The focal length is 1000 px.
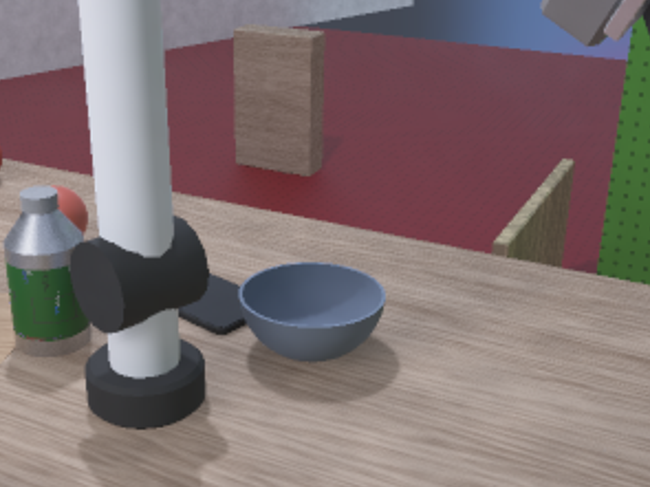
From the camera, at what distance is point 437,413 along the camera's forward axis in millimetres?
762

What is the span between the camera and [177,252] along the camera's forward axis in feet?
2.330

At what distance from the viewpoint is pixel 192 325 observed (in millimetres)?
881

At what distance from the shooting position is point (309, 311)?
0.883 metres

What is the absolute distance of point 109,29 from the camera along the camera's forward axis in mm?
631

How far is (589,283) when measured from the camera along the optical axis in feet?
3.207
